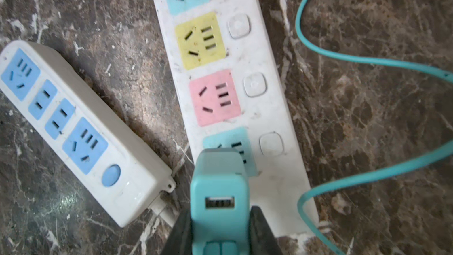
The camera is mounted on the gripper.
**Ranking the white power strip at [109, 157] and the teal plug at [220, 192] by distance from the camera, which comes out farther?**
The white power strip

